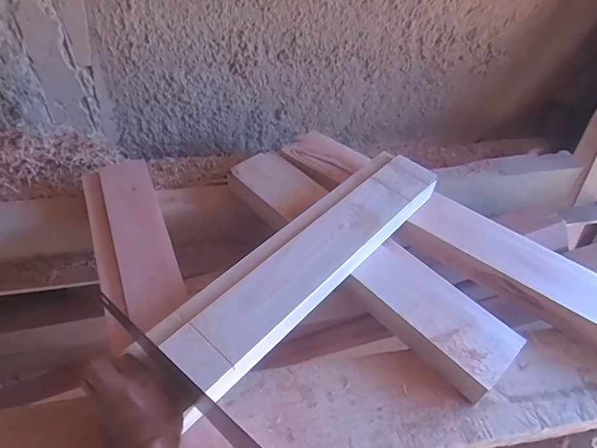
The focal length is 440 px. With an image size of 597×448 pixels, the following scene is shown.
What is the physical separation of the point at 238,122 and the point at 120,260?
45.3 cm

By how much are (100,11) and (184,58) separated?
16.1 centimetres

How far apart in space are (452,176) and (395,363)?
46.7cm

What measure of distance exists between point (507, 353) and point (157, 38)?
0.781 metres

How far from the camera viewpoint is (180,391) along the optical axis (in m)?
0.473

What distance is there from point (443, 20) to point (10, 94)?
85.4cm

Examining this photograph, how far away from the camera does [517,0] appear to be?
0.911 metres

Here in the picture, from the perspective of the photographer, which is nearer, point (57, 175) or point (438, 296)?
point (438, 296)

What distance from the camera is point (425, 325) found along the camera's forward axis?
2.003 ft

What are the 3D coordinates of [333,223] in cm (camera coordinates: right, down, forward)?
(5.3, -0.1, 65.4)

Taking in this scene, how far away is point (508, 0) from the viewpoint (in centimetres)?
90.5

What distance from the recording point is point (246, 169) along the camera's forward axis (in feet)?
2.659

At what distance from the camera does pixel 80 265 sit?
2.638 feet

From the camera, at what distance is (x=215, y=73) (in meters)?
0.886

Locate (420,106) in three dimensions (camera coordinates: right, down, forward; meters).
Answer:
(0.301, -0.289, 1.081)

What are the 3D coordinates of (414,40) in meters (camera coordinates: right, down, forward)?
(0.245, -0.389, 0.931)

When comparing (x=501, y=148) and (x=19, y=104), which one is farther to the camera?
(x=501, y=148)

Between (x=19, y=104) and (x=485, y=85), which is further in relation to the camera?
(x=485, y=85)

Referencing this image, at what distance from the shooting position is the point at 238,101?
0.945m

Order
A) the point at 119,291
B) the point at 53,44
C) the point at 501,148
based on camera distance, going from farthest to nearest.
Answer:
the point at 501,148, the point at 53,44, the point at 119,291

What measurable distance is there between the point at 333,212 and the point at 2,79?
639 mm

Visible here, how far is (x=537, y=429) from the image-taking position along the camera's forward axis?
1.900 ft

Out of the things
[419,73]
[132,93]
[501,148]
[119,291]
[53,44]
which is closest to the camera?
[119,291]
